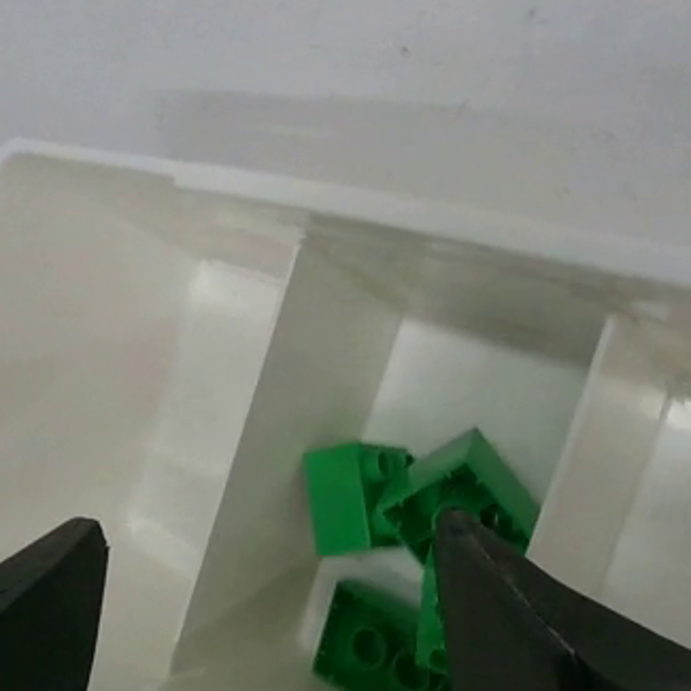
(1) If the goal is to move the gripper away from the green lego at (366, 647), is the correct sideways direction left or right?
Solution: left
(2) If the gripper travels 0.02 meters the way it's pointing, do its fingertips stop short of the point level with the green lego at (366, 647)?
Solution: yes
